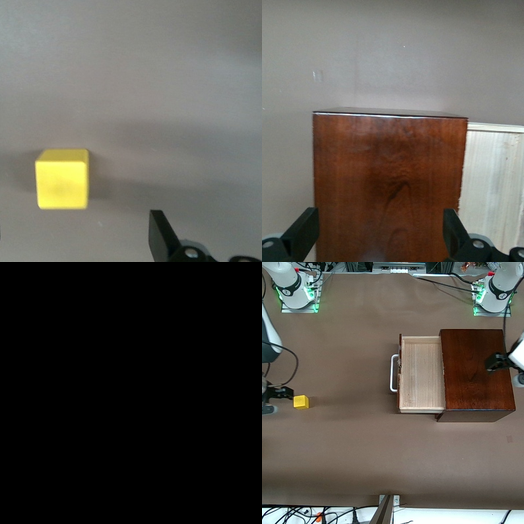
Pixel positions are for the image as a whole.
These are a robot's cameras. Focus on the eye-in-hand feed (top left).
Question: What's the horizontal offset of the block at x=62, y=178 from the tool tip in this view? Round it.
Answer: left: 2 cm

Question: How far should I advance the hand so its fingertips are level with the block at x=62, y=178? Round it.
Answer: roughly 9 cm

